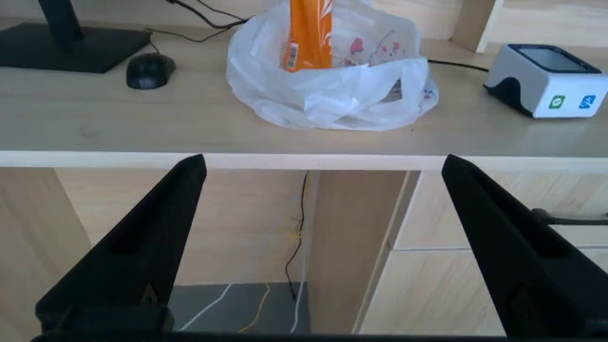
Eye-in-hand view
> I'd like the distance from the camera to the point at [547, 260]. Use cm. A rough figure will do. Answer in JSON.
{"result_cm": 8}
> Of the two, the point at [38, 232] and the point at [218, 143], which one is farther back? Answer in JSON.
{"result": "point at [38, 232]"}
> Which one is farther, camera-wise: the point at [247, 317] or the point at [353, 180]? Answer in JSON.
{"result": "point at [247, 317]"}
